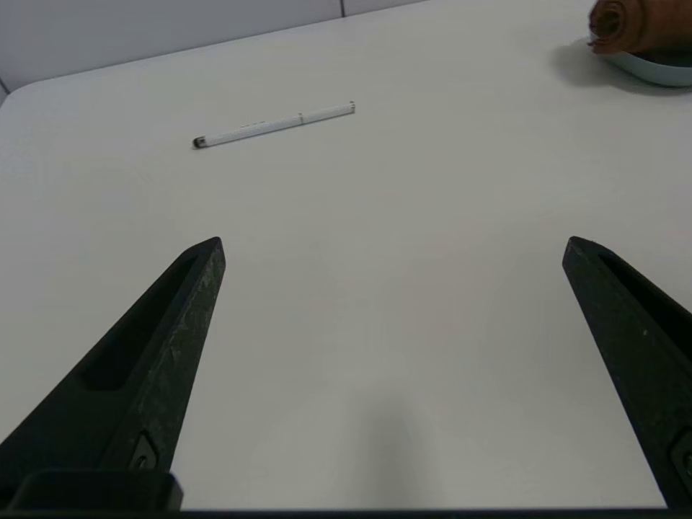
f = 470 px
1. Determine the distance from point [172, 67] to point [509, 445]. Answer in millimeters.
522
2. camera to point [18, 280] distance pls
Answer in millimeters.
310
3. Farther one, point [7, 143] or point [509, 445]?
point [7, 143]
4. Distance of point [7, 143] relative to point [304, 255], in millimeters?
357
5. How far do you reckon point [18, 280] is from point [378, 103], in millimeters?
307
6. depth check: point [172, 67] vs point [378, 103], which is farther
point [172, 67]
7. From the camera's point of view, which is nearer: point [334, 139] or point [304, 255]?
point [304, 255]
